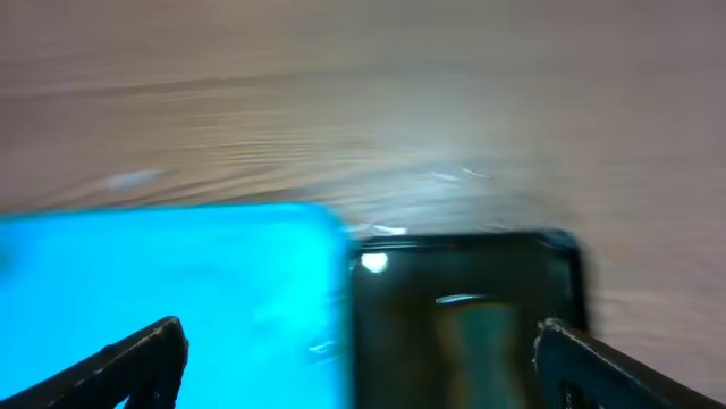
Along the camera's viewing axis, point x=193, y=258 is 33.7cm out.
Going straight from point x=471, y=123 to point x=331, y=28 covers 16.1cm.
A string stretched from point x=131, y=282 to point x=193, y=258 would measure 6.6cm.
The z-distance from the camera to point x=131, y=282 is 34.2cm.
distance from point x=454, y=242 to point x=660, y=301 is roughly 16.8cm
